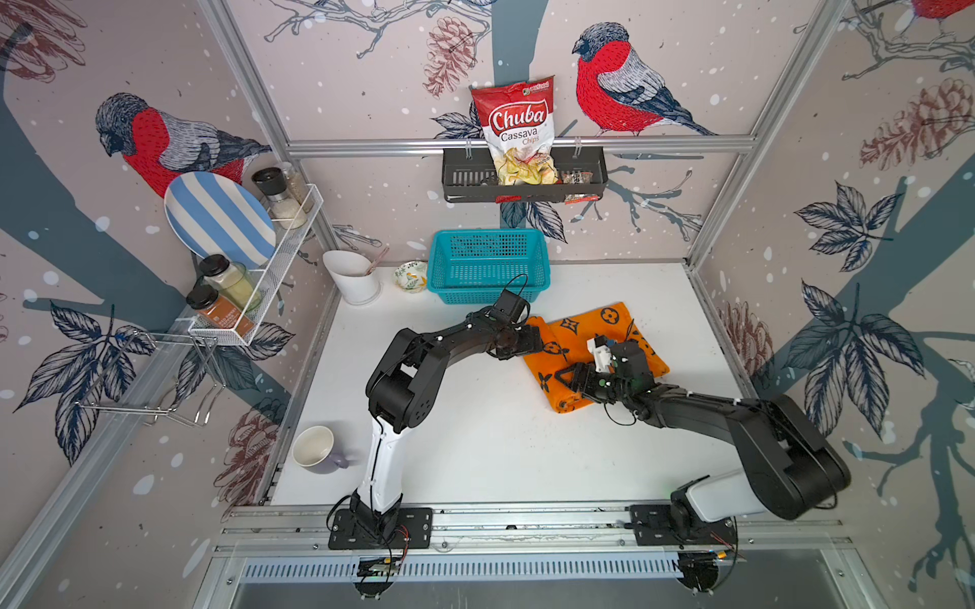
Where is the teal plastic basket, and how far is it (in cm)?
(465, 266), 123.5 cm
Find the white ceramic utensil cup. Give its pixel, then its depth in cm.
(353, 273), 110.8 cm
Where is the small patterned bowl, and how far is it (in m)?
(412, 277), 1.179 m
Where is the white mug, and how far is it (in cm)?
(312, 444), 77.9 cm
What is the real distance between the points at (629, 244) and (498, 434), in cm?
76.6
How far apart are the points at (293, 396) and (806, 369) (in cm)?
126.3
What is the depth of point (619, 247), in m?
1.253
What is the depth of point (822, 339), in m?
0.787
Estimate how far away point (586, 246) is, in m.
1.246
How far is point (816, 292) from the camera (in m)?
0.796
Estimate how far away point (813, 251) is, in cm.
79.8
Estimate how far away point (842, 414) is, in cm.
74.8
